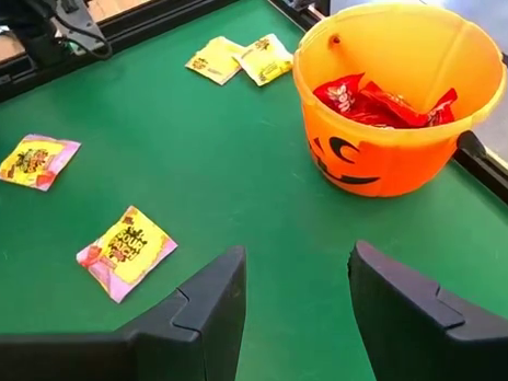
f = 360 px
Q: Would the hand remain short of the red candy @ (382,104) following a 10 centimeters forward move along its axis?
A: Yes
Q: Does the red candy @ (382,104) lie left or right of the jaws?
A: The red candy @ (382,104)? right.
